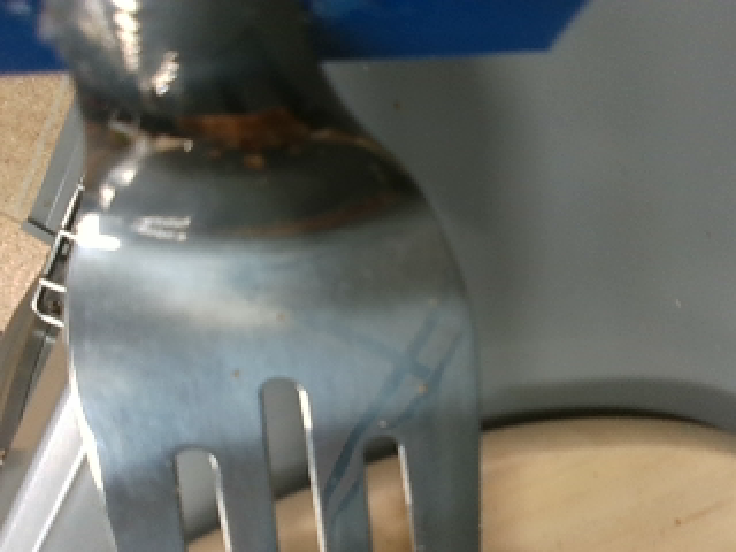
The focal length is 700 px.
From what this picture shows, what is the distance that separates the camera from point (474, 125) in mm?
113

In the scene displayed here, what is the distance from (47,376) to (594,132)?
0.391 feet

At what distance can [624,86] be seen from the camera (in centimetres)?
11.2

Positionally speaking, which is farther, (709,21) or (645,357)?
(645,357)

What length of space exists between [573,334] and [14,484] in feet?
0.392

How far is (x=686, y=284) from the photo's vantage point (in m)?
0.128

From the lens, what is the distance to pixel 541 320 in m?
0.130

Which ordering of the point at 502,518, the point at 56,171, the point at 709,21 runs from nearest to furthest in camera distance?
the point at 709,21, the point at 502,518, the point at 56,171

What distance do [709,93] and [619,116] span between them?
1.4 cm

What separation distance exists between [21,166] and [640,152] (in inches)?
13.07

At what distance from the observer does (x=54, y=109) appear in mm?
346

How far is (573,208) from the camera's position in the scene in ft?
0.395

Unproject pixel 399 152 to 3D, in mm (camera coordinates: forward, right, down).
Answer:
(114, 3, -20)

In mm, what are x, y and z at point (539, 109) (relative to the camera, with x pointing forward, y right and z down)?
(113, 26, -26)

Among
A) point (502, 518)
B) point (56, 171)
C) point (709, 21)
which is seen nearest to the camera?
point (709, 21)

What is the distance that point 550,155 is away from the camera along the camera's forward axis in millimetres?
116

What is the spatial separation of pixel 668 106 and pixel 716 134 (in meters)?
0.010

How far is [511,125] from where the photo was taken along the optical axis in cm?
11.3

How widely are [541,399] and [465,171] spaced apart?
50 millimetres

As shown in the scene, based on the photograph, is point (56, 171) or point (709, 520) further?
point (56, 171)

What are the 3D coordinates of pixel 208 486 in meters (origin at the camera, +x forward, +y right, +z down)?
(0.139, -0.033, 0.042)

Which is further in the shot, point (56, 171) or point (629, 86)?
point (56, 171)

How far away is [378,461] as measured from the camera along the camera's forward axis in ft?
0.430
